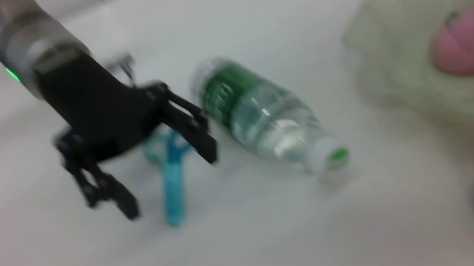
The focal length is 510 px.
**Question:** Determine the vector, in m, from the camera's origin to the bottle, with components along x right, y down, z forward.
**Answer:** (0.037, -0.004, 0.418)

**Question:** Locate the scissors in 3D relative to the camera. Output x, y, z in m, where the axes are x right, y down, z forward.
**Answer:** (-0.045, 0.062, 0.448)

